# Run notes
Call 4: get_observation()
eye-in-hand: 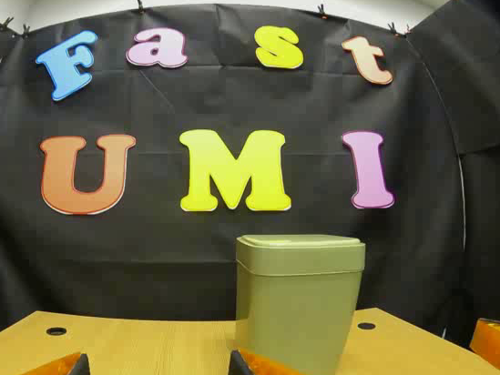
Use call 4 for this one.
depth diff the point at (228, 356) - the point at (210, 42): -499 mm.
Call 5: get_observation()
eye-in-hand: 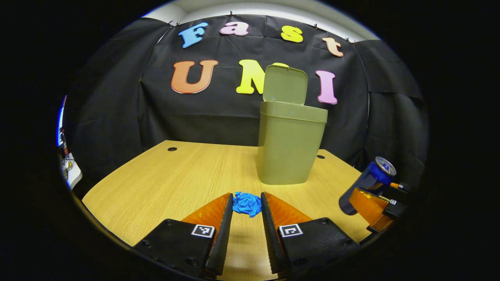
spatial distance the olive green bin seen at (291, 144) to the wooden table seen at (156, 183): 418 mm.
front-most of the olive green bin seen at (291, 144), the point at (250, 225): The point at (250, 225).
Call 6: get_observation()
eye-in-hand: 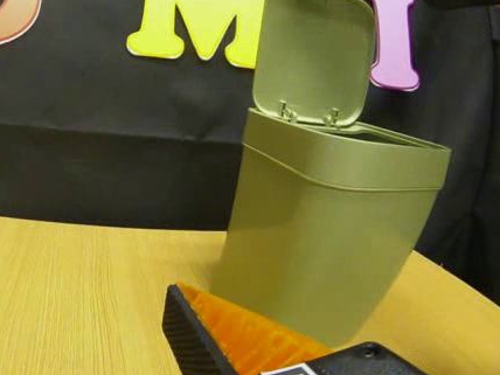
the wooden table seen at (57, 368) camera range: 271 mm.
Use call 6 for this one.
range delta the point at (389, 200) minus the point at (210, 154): -397 mm.
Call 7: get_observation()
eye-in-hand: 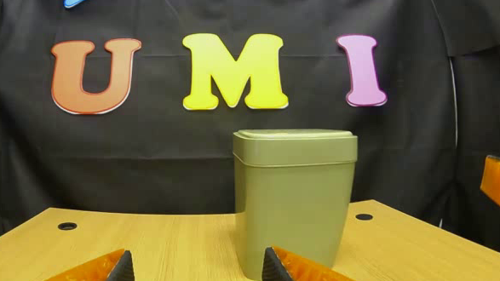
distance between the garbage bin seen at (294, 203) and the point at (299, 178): 45 mm.
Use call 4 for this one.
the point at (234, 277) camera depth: 792 mm.
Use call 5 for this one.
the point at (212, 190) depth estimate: 315 mm.
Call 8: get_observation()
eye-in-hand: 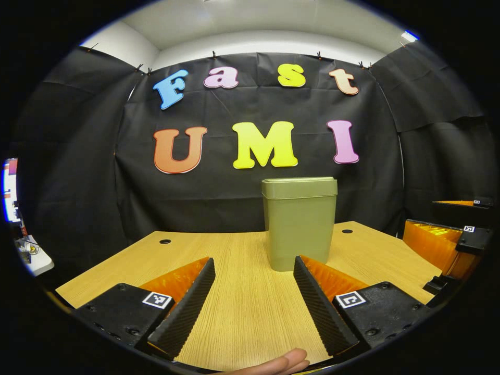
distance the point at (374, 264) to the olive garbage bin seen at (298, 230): 273 mm.
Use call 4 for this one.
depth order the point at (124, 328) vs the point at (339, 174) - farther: The point at (339, 174).
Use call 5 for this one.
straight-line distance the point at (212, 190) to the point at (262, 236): 194 mm.
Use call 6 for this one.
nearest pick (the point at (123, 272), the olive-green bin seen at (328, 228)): The olive-green bin seen at (328, 228).
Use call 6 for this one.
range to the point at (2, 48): 464 mm.
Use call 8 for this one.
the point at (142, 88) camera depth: 753 mm.
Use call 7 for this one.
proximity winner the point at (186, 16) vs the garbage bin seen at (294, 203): The garbage bin seen at (294, 203).
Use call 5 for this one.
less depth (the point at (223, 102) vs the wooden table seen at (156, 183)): The wooden table seen at (156, 183).
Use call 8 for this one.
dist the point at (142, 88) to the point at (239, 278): 1310 mm.
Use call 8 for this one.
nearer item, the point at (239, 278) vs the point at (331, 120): The point at (239, 278).
